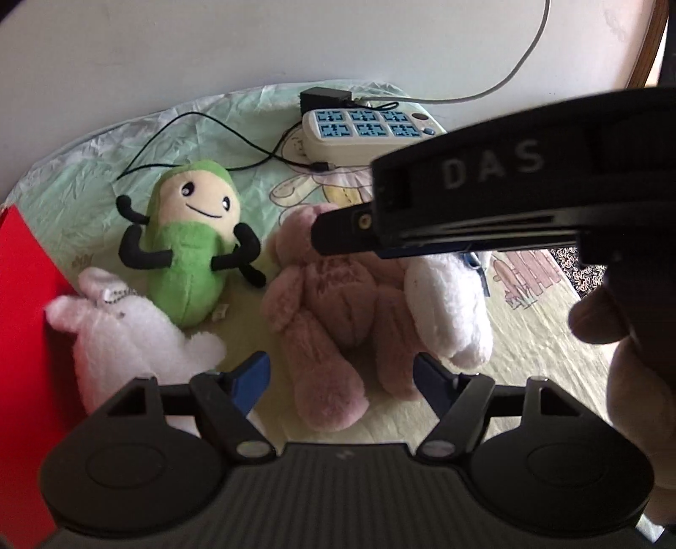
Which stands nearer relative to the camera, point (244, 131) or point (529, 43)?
point (244, 131)

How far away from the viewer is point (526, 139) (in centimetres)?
3.8

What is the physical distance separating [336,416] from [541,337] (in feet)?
0.605

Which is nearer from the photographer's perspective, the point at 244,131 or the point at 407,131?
the point at 407,131

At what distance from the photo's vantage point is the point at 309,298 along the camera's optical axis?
190mm

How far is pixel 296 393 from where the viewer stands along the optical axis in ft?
0.546

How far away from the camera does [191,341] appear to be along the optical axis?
167 millimetres

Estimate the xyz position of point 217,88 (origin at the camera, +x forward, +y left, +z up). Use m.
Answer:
(0.422, 0.219, 0.324)

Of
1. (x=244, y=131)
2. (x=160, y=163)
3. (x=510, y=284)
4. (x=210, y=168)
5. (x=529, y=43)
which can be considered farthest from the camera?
(x=529, y=43)

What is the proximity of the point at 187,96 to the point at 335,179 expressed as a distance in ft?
1.118

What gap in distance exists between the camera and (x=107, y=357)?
0.119m

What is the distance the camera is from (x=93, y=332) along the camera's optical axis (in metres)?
0.122

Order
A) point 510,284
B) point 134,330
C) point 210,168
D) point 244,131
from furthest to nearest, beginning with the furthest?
1. point 244,131
2. point 510,284
3. point 210,168
4. point 134,330

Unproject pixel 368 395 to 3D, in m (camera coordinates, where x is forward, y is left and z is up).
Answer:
(0.193, -0.013, -0.074)

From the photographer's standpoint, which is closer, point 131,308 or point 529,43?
point 131,308

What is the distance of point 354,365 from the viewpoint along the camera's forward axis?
203 millimetres

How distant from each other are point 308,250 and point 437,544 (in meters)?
0.181

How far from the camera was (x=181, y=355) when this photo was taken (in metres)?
0.153

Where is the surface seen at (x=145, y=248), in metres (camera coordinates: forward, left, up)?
(0.174, 0.132, 0.021)

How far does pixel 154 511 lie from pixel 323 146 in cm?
32.6

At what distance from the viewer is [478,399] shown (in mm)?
81

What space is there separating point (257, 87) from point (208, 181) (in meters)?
0.328

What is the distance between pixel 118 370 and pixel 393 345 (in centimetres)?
15.1
